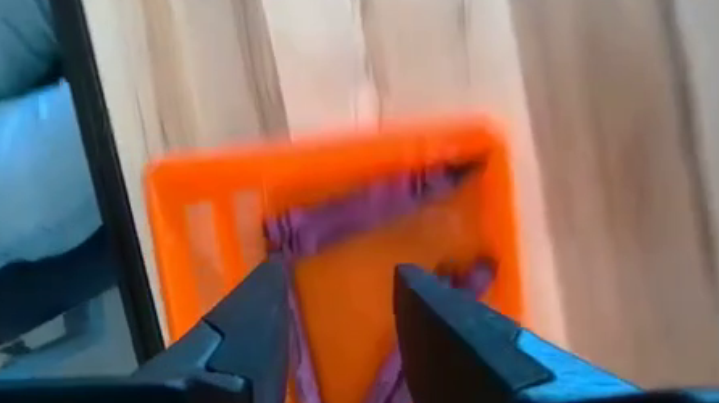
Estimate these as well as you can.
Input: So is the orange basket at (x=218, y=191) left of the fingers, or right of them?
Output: I'm going with left.
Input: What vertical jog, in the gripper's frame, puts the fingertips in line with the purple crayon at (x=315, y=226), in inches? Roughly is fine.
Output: It's 1 inch down in the gripper's frame.
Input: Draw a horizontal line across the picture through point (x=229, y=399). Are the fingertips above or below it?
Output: The fingertips appear above point (x=229, y=399) in the picture.
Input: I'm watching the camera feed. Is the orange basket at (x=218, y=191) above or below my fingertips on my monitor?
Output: In the image, the orange basket at (x=218, y=191) is above the fingertips.
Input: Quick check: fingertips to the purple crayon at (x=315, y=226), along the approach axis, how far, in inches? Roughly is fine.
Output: About 3 inches.
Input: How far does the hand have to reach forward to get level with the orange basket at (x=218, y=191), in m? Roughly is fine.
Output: Still 0.07 meters.
